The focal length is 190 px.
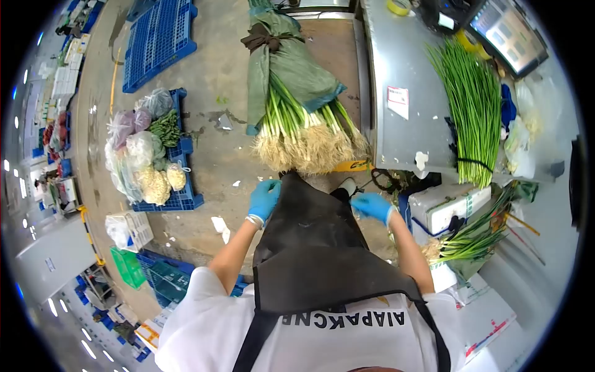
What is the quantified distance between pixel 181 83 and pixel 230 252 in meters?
1.654

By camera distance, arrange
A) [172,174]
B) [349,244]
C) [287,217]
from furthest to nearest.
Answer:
[172,174]
[287,217]
[349,244]

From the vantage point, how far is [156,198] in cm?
129.3

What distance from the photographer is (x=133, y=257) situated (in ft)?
5.463

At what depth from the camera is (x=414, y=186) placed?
4.010ft

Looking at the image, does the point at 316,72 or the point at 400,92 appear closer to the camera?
the point at 400,92

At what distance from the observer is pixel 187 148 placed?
54.89 inches

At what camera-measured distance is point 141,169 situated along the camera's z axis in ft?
3.671

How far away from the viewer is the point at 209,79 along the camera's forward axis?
1.318 m

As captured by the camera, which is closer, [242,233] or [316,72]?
[242,233]

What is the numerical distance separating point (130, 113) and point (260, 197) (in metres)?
1.503

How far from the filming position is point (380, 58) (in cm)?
44.7

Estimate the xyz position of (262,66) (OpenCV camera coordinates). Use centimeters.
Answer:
(-10.2, -38.2, 52.8)

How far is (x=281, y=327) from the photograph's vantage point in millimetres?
168

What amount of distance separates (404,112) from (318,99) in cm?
27.9

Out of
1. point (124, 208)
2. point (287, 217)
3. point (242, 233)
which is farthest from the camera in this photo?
point (124, 208)

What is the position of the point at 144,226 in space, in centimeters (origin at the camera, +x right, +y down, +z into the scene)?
(-179.5, 50.5, 172.6)

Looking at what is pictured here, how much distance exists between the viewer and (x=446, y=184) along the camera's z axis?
0.828 meters

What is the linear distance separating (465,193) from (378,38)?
0.821 m

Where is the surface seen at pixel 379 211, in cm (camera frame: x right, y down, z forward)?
(22.8, 7.3, 46.9)

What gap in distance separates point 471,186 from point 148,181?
7.177 feet

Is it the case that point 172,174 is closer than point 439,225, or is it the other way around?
point 439,225

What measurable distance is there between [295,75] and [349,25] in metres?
0.437
